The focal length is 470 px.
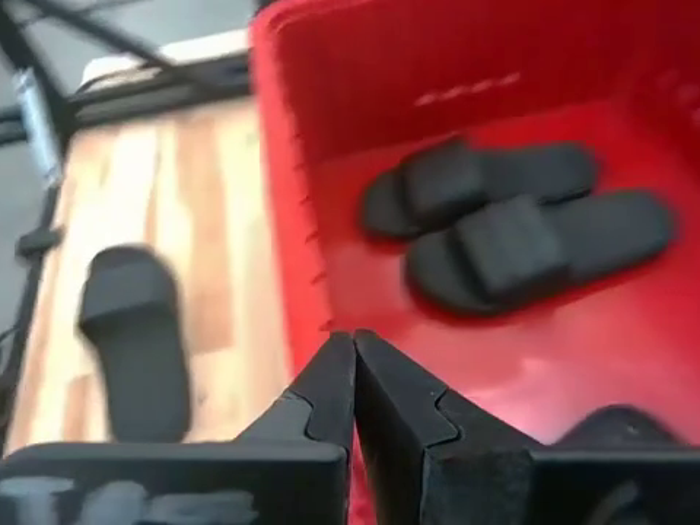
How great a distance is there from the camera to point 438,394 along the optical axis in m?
0.074

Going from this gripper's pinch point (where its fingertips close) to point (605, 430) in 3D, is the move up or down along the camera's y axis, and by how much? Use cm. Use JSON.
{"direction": "down", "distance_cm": 11.0}

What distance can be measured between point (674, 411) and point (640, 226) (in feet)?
0.561

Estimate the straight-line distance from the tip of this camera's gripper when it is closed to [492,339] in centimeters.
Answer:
37.4

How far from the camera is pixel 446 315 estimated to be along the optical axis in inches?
18.59

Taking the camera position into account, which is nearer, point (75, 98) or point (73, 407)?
point (73, 407)

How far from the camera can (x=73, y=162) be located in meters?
0.652

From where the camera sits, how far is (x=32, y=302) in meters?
0.518

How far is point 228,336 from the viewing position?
483 mm

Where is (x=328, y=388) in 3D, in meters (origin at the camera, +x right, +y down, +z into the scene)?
(-0.004, 0.020, 0.074)

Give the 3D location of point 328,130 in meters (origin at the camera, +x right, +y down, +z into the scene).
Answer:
(-0.027, -0.157, 0.562)

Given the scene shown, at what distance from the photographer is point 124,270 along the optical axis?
1.530ft

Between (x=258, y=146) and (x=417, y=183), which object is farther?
(x=258, y=146)

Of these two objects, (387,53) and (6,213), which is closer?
(387,53)

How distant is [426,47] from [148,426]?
469mm

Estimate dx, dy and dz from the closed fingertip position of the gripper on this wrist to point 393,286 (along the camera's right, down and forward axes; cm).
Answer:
(4.2, 0.6, 38.6)

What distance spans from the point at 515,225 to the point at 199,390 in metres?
0.342

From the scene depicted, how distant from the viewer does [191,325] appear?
492 millimetres

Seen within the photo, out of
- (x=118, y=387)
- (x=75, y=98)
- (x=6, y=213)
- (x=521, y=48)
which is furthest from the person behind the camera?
(x=6, y=213)

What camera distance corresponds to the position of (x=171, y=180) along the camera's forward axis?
618 millimetres

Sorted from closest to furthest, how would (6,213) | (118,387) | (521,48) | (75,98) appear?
(118,387)
(521,48)
(75,98)
(6,213)

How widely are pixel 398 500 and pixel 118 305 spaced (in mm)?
425

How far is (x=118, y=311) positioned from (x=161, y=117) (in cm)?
38.1

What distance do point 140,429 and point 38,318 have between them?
0.213m

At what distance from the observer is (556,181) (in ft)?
1.702

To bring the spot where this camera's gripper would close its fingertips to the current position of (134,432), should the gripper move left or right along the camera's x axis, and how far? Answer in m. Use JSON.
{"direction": "left", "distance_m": 0.194}

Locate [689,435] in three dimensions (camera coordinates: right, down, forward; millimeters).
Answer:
(268, 138, 397)
